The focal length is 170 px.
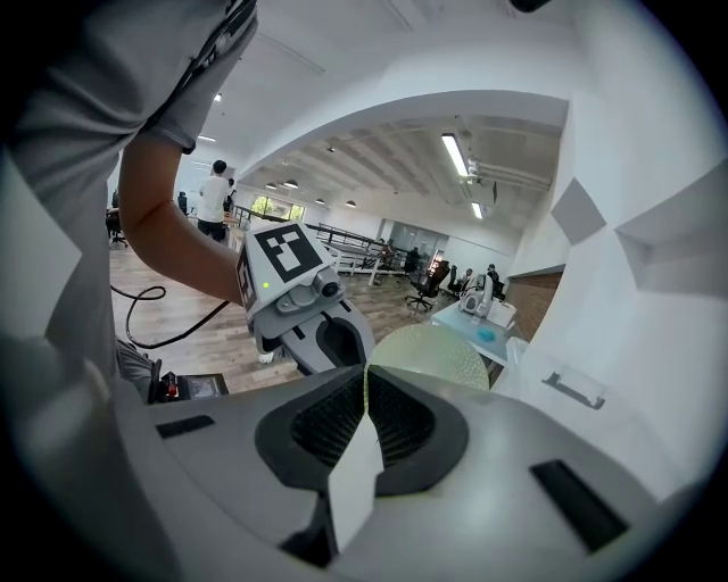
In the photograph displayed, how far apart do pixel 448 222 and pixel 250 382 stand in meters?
5.578

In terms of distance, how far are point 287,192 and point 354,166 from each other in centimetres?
219.2

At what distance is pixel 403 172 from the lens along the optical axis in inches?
157.53

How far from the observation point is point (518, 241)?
12.699 ft

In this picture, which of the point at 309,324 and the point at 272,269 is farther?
the point at 309,324

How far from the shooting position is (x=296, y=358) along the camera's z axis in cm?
13.8

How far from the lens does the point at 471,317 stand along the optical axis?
1.429m

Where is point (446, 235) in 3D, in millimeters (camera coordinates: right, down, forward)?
(2327, -1563, 4752)

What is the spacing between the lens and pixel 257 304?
121mm

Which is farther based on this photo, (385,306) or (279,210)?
(279,210)

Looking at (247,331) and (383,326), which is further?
(383,326)

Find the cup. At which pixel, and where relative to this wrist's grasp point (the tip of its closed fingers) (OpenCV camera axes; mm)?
[438, 356], offset (61, -1, 17)

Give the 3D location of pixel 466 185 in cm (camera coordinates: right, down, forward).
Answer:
(198.1, -205.8, 288.7)

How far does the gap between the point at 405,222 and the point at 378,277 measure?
193.6cm

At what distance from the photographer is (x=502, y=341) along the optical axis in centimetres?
110.7

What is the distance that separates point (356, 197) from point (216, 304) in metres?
5.084

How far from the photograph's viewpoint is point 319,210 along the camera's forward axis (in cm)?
501.9

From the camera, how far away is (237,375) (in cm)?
102.3
